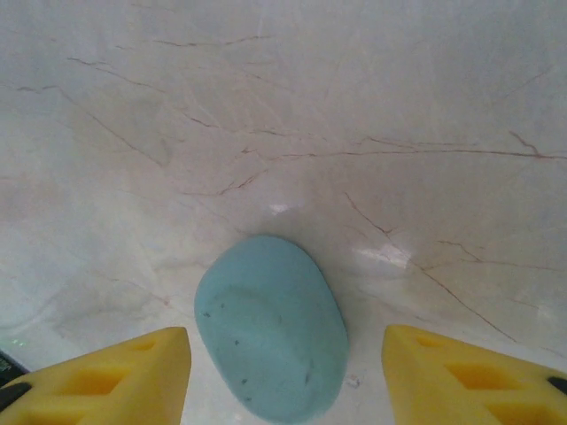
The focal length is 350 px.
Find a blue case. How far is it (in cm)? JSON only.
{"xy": [270, 328], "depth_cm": 9.5}
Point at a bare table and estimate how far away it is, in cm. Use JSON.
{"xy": [354, 88], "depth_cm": 8.9}
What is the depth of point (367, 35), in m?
0.083
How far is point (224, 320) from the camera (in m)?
0.100
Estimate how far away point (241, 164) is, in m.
0.113
